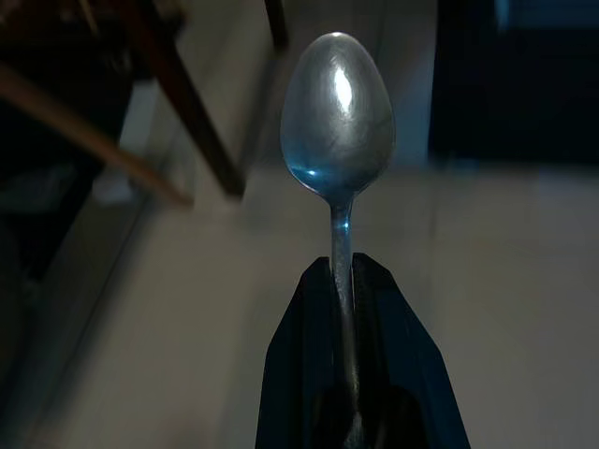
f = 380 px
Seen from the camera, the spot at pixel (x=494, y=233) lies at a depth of 0.84 metres.
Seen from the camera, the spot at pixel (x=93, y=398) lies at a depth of 0.80 metres.
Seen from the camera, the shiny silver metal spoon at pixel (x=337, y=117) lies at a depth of 0.11 metres.
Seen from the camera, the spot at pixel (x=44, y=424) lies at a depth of 0.80 metres.
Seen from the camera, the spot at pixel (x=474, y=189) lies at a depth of 0.90 metres.
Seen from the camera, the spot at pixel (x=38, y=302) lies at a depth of 0.90 metres.
